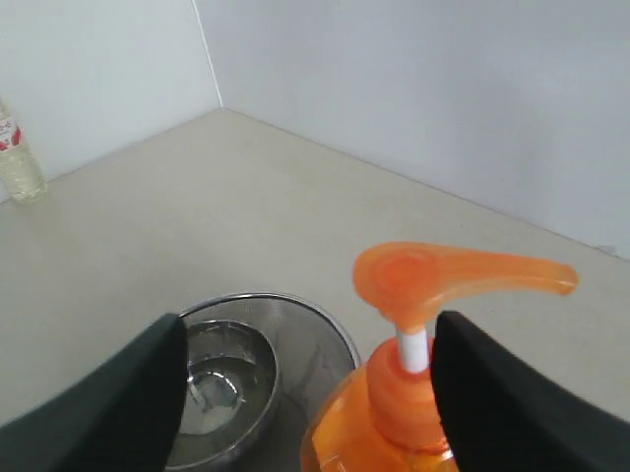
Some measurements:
Q: How far forward of the tool tip is the bottle at (379, 423), along the tool axis?
a. 64 millimetres
b. 40 millimetres
A: b
Q: From the jaws, how far left or right is the bottle at (379, 423)?
a. left 25 millimetres
b. right 25 millimetres
A: b
Q: up or down in the picture so the gripper points at the bottle at (379, 423)
a. up
b. down
A: b
